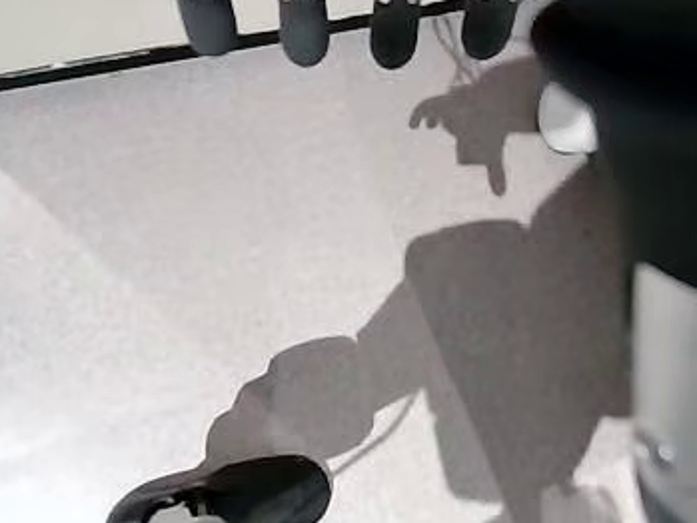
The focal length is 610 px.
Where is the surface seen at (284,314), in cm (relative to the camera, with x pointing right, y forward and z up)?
(-6.6, 62.8, -5.5)

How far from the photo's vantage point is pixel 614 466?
634 mm

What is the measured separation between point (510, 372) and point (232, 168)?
371 millimetres

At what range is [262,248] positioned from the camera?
0.65m

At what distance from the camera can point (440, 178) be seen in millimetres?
699

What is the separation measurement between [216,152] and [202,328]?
7.68 inches

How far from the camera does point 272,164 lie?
0.67 meters

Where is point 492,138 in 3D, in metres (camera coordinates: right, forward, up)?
(0.171, 0.722, 0.145)

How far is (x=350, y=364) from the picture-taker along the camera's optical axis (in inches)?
24.54

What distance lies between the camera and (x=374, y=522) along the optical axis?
581 mm

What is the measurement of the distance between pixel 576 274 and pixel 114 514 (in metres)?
0.53

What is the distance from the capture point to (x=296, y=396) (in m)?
0.60

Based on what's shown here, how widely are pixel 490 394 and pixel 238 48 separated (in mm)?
476

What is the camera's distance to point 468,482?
606 mm

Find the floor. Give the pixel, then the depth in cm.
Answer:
[18, 332], 58.3 cm
